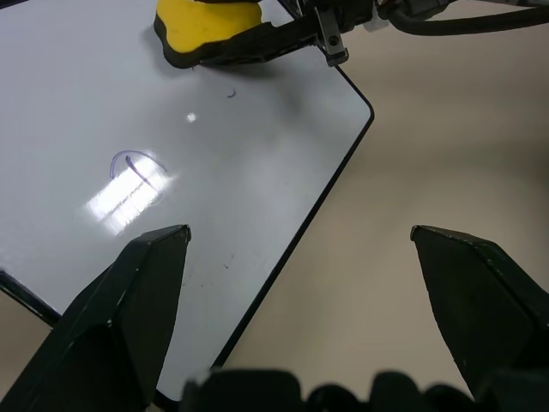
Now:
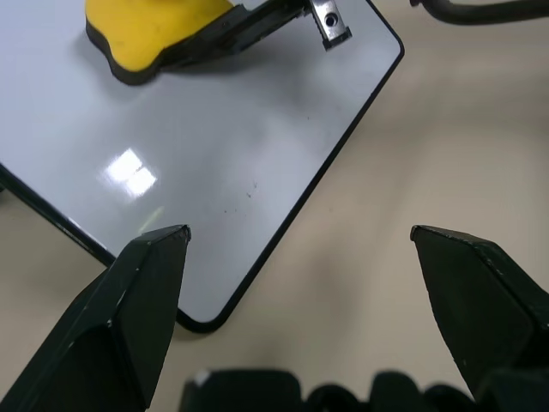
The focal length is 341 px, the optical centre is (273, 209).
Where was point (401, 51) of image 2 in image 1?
[371, 115]
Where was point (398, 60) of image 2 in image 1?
[369, 122]
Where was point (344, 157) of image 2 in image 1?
[320, 217]
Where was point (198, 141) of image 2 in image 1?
[180, 211]
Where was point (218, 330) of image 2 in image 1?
hidden
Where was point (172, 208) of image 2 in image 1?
hidden
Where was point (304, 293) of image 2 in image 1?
[281, 358]
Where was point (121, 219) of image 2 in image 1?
hidden
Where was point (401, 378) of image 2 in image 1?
on the gripper
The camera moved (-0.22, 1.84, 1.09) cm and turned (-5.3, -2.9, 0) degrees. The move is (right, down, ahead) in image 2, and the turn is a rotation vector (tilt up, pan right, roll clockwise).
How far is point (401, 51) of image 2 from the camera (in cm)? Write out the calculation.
In image 1: (371, 115)
Lens distortion: small
With the camera's turn undone = (371, 115) rotated by (5.3, 2.9, 0) degrees = (393, 78)
Parallax in y = 78 - 51 = 27 px
Pixels from centre = 78 - 209 = -131 px
Depth = (focal length * move down - pixels from centre * move ahead) / parallax = (341 * 1.84 - (-131) * 1.09) / 27 = (627.44 - (-142.79)) / 27 = 770.23 / 27 = 28.5 cm
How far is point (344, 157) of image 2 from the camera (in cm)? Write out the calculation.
In image 1: (320, 217)
Lens distortion: small
With the camera's turn undone = (320, 217) rotated by (5.3, 2.9, 0) degrees = (338, 185)
Parallax in y = 185 - 157 = 28 px
Pixels from centre = 185 - 209 = -24 px
Depth = (focal length * move down - pixels from centre * move ahead) / parallax = (341 * 1.84 - (-24) * 1.09) / 28 = (627.44 - (-26.16)) / 28 = 653.6 / 28 = 23.3 cm
